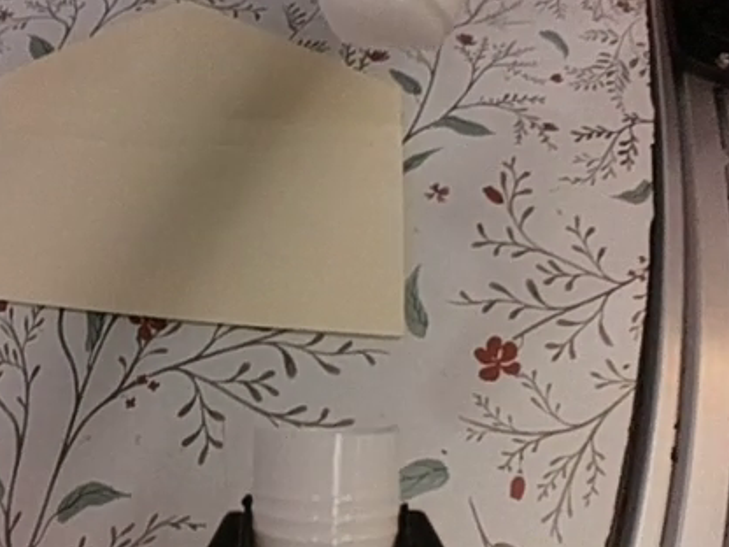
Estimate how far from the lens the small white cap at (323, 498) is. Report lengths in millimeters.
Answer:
81 mm
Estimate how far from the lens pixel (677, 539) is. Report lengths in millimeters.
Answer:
184 mm
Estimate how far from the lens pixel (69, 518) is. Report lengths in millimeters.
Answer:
173 mm
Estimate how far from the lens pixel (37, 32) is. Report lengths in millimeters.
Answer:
309 mm
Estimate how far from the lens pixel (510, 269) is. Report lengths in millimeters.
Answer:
242 mm
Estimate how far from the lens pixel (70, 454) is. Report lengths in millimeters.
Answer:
185 mm
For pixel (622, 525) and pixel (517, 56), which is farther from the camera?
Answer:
pixel (517, 56)
